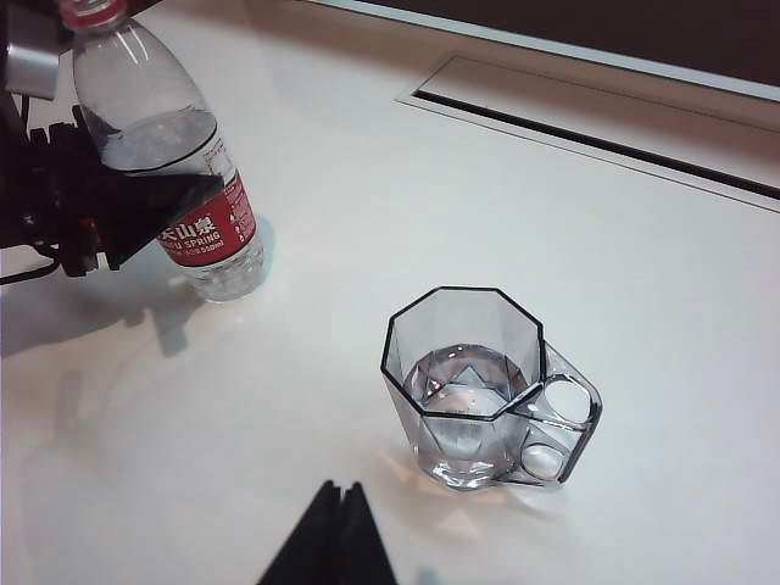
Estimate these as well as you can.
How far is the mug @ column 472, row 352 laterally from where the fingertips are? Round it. 5 centimetres right
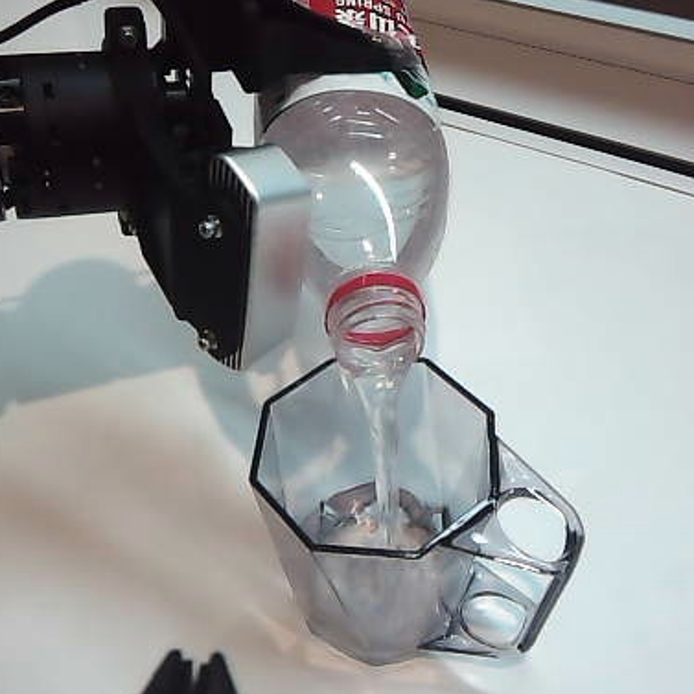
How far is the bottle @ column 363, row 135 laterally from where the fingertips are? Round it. 3 centimetres right
